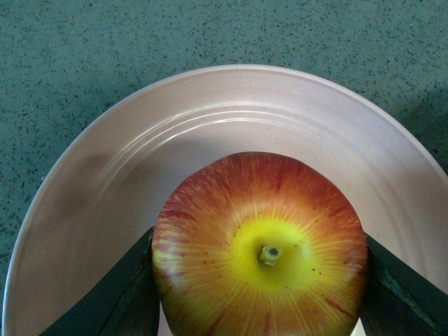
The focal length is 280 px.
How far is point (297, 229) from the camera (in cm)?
7.9
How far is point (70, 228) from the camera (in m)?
0.126
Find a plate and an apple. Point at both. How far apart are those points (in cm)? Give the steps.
Plate: pixel (105, 192), depth ≈ 13.8 cm
Apple: pixel (260, 245), depth ≈ 7.8 cm
Gap across the image ≈ 7.0 cm
Depth gap = 13.8 − 7.8 = 6.0 cm
Total distance = √(gap across the image² + depth gap²) = √(7.0² + 6.0²) = 9.2 cm
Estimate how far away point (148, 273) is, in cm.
7.3
